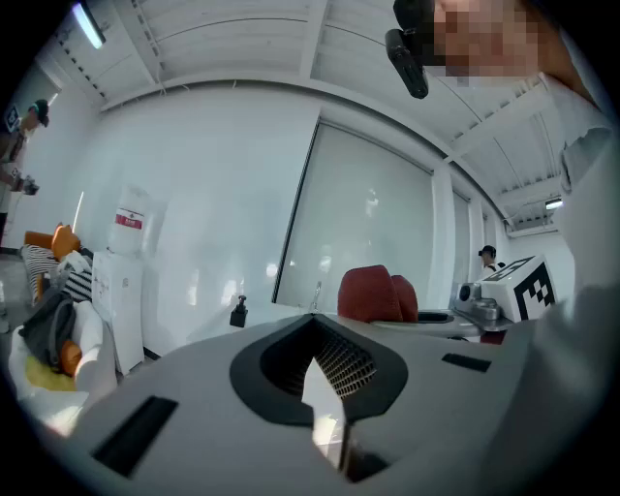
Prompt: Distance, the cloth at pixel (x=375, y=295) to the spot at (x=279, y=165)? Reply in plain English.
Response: The distance is about 113.4cm.

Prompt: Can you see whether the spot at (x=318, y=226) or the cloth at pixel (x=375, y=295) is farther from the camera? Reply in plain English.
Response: The spot at (x=318, y=226) is the farther one.

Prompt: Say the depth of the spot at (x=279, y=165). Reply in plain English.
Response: It's roughly 101.0cm from the lens.

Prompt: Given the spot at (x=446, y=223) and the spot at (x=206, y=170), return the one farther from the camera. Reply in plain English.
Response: The spot at (x=446, y=223) is the more distant one.

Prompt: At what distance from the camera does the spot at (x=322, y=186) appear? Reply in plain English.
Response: Depth: 122.3cm.

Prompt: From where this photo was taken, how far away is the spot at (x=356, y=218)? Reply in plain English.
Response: Close to 125.1cm.

